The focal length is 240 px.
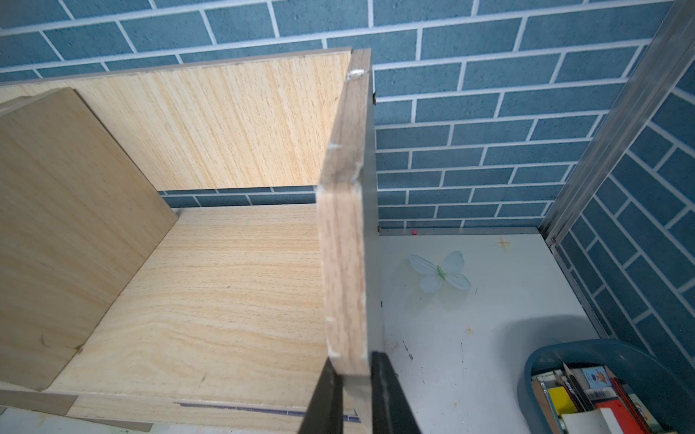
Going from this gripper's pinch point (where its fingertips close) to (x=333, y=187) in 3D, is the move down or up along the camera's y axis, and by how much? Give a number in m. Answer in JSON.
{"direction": "up", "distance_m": 0.058}

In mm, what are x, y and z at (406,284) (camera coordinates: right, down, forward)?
(111, 110, 453)

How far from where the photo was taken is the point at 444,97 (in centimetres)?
36.8

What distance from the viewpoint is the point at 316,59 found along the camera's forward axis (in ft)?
0.46

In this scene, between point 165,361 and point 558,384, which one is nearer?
point 165,361

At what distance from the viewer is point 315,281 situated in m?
0.18

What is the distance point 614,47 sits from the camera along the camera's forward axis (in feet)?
1.04

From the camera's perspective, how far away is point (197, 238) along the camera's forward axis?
0.22 meters

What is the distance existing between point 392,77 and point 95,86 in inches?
12.67

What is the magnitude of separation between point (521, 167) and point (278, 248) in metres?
0.46

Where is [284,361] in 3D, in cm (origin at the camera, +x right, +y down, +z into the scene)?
(-3.7, 7.9, 14.6)

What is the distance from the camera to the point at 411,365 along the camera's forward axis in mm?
365

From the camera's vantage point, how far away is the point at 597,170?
1.337 feet

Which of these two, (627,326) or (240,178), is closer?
(240,178)

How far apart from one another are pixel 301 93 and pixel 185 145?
9.8 centimetres

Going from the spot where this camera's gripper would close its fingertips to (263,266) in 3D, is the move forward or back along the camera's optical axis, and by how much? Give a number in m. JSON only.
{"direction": "forward", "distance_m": 0.099}

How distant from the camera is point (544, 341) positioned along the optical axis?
374mm

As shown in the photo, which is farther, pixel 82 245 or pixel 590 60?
pixel 590 60

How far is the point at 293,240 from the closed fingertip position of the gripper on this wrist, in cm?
12.7

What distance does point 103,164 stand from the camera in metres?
0.17

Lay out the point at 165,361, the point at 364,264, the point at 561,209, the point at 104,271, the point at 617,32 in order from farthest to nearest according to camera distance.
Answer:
the point at 561,209 → the point at 617,32 → the point at 104,271 → the point at 165,361 → the point at 364,264

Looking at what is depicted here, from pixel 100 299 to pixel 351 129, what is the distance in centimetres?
22.4

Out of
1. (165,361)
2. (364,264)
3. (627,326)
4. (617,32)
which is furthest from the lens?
(627,326)

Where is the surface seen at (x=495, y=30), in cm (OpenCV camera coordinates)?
(19.0, -22.8, 31.1)

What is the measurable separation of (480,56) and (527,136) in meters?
0.16

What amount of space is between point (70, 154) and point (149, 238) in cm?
7.6

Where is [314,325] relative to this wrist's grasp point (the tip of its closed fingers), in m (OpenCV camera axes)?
(-0.022, 0.013, 0.064)
